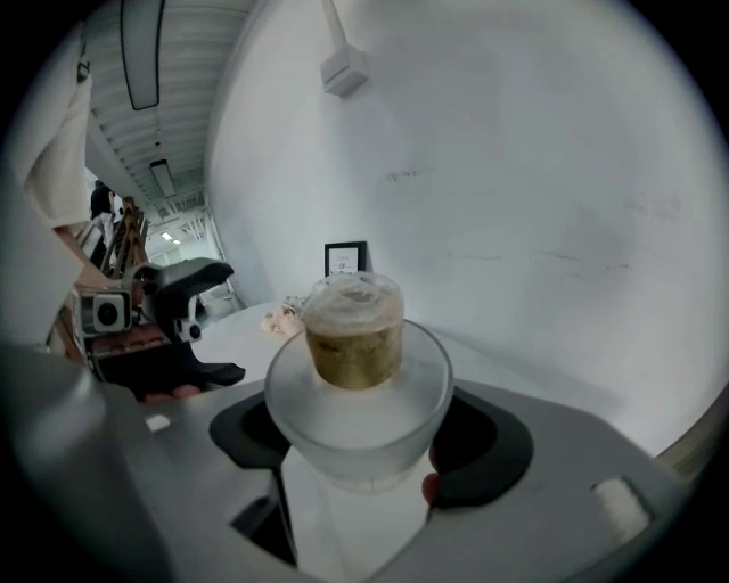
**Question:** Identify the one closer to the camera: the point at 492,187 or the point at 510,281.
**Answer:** point at 492,187

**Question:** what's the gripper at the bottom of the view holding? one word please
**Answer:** bowl

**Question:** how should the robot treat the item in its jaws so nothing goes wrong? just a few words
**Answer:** keep it level, grip gently

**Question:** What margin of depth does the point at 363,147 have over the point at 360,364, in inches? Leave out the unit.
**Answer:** 8.3

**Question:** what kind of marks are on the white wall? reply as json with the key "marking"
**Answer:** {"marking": "faint dark scuffs"}

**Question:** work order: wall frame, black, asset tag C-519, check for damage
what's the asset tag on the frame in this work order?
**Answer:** it's C-519

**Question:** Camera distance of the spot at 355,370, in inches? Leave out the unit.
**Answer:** 3.0

